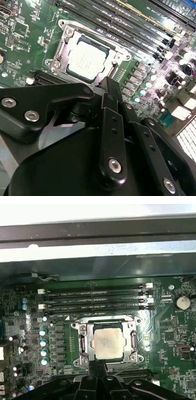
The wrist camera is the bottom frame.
1. How far is the cpu near <109, 342> from where the picture was taken?
It's 0.231 m away.
2. How far is the socket near <82, 345> from where the picture was taken?
It's 0.230 m away.
3. How far is the surface at <97, 383> from where the picture was taken?
It's 0.103 m away.
4. How far is the surface at <23, 280> from where the picture was taken?
It's 0.204 m away.
5. How far is the surface at <1, 288> from where the picture was taken?
It's 0.225 m away.
6. How far is the surface at <57, 326> from where the picture was taken?
It's 0.225 m away.
7. Depth of the surface at <192, 245> from the viewer?
Its depth is about 0.092 m.
8. What depth would a depth sensor at the camera report for the surface at <122, 358>?
It's roughly 0.234 m from the lens.
